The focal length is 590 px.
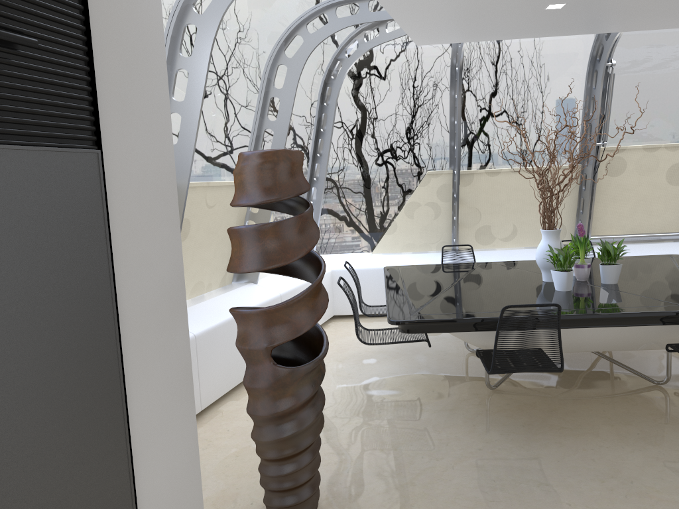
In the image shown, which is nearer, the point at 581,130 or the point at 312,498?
the point at 312,498

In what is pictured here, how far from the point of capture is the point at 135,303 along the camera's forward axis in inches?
81.5

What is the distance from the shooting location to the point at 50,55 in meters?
1.71

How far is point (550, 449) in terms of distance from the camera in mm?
3541

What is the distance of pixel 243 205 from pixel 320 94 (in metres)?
4.39

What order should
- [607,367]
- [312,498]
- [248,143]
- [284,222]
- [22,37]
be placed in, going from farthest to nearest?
[248,143] → [607,367] → [312,498] → [284,222] → [22,37]

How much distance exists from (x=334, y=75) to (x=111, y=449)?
5557 millimetres

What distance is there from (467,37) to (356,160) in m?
2.26

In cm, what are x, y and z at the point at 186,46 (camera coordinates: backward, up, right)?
(-416, 147, -108)

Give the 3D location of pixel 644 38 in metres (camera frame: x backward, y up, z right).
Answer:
(-6.37, 2.34, 3.31)

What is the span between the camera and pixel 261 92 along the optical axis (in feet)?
17.8

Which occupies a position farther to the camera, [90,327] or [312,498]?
[312,498]

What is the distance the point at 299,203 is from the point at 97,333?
1.36 m

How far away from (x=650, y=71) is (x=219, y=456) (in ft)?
20.2

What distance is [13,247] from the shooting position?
1566 millimetres

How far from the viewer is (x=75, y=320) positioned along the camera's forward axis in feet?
5.82

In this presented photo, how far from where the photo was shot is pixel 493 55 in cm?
654

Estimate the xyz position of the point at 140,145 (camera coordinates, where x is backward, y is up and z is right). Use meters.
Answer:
(-2.11, 0.39, -0.71)

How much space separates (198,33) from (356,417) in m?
2.85

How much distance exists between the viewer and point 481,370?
5.04 m

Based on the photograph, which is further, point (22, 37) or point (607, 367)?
point (607, 367)

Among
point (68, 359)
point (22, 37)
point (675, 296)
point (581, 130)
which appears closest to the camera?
point (22, 37)

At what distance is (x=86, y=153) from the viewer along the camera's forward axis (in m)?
1.82
